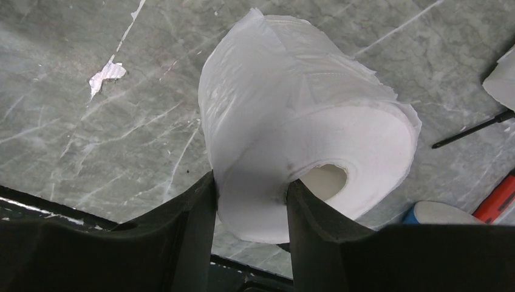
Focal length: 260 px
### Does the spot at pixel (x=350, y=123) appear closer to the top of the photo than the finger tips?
Yes.

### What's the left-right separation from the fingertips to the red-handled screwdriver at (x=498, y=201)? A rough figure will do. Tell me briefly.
Roughly 13 inches right.

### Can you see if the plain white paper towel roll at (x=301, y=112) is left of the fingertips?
No

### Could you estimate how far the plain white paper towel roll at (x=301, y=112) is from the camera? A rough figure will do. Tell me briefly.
4 inches.

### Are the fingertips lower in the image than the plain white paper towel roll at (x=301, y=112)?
Yes.

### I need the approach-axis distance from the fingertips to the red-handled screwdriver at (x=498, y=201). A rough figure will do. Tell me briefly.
About 4 inches along the axis.

